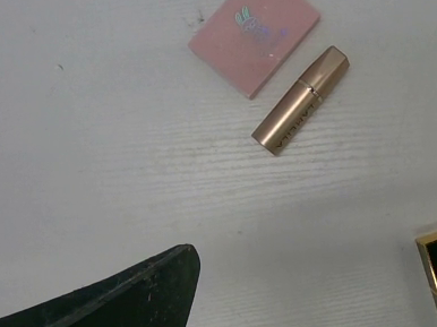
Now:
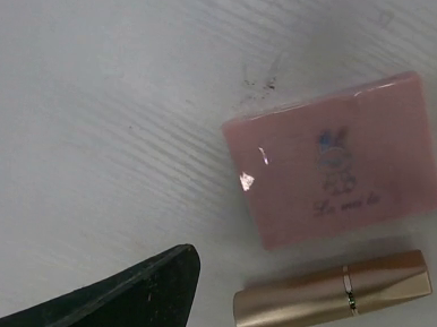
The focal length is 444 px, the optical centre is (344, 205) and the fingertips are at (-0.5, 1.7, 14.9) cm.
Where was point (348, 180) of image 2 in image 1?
[264, 30]
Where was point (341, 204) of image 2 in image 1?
[269, 44]
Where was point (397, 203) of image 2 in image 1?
[297, 27]
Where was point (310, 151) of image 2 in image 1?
[236, 27]
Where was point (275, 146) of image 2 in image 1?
[218, 37]
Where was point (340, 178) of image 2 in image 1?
[259, 31]
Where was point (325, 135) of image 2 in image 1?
[238, 15]
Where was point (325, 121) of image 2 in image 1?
[234, 9]
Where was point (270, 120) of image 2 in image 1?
[208, 27]
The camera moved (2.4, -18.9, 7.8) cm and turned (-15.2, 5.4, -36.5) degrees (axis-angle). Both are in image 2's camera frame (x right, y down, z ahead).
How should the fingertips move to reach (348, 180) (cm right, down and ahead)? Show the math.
In image 1: (264, 30)
Lens distortion: small
With the camera's turn undone = (264, 30) rotated by (15.2, -5.4, 36.5) degrees = (389, -152)
Parallax in y = -152 − 180 = -332 px
Pixels from centre = -152 − 205 = -357 px
Depth = (focal length × move down − pixels from centre × move ahead) / parallax = (444 × (-18.9) − (-357) × 7.8) / (-332) = (-8391.6 − (-2784.6)) / (-332) = -5607 / (-332) = 16.9 cm
Right of the camera = (x − centre x) × depth / focal length = (348 − 344) × 16.9 / 444 = 0.2 cm
Down from the camera = (y − centre y) × depth / focal length = (180 − 205) × 16.9 / 444 = -1.0 cm
From the fingertips = (right, down, depth) − fingertips = (0.2, -1.0, 16.9) − (-0.5, 1.7, 14.9) = (0.7, -2.7, 2.0) cm
Would the fingertips close on that exact spot? no
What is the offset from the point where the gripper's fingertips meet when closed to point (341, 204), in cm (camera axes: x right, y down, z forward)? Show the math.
In image 1: (269, 44)
Lens distortion: small
With the camera's turn undone = (269, 44) rotated by (15.2, -5.4, 36.5) degrees = (384, -132)
Parallax in y = -132 − 204 = -336 px
Pixels from centre = -132 − 205 = -337 px
Depth = (focal length × move down − pixels from centre × move ahead) / parallax = (444 × (-18.9) − (-337) × 7.8) / (-336) = (-8391.6 − (-2628.6)) / (-336) = -5763 / (-336) = 17.2 cm
Right of the camera = (x − centre x) × depth / focal length = (341 − 344) × 17.2 / 444 = -0.1 cm
Down from the camera = (y − centre y) × depth / focal length = (204 − 205) × 17.2 / 444 = 0.0 cm
From the fingertips = (right, down, depth) − fingertips = (-0.1, 0.0, 17.2) − (-0.5, 1.7, 14.9) = (0.4, -1.7, 2.3) cm
Would the fingertips close on that exact spot? no
